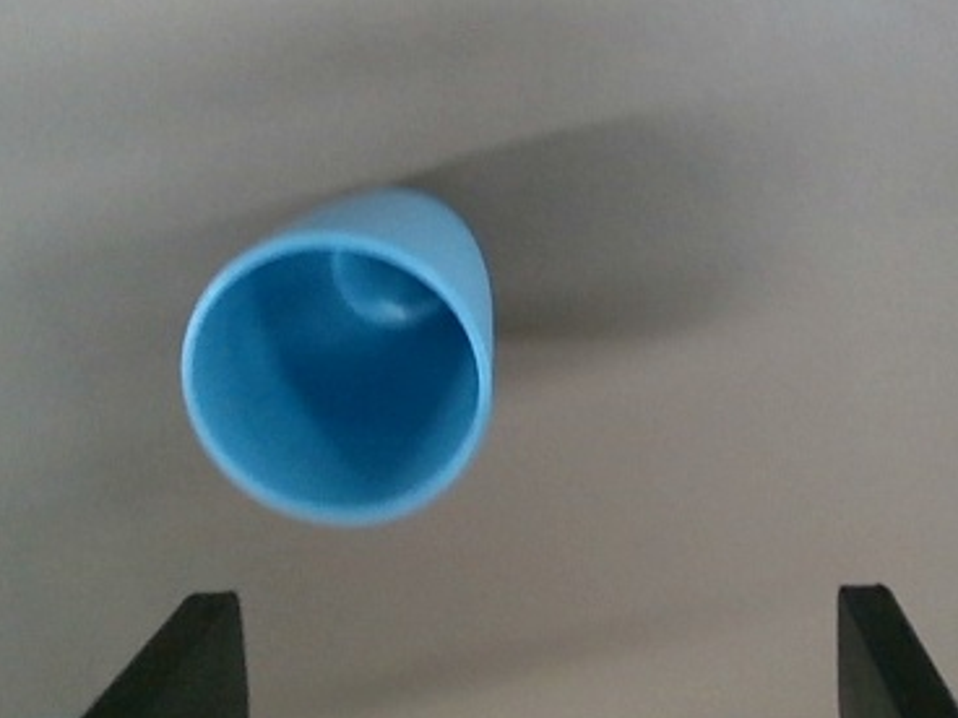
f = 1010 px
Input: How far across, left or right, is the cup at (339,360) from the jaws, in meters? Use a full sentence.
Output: The horizontal offset in the image from the tool tip to the cup at (339,360) is 0.08 meters left.
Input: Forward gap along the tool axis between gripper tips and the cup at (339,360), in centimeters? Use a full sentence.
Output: Moving straight along its axis, the tool tip reaches the level of the cup at (339,360) after 18 centimeters.
